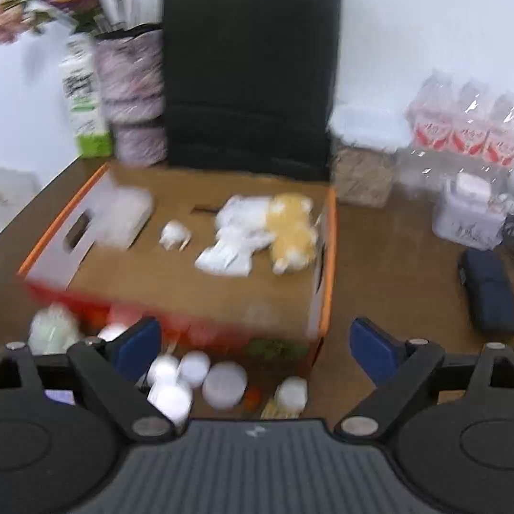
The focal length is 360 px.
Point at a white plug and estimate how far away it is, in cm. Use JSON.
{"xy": [174, 236], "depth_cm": 44.5}
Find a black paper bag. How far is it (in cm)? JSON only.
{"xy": [252, 75], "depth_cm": 43.6}
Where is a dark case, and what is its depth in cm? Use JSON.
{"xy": [490, 295], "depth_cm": 36.8}
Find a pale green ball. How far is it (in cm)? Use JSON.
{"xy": [54, 330], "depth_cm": 30.3}
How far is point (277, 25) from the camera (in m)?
0.379
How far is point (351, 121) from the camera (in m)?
0.478
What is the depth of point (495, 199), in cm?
45.7
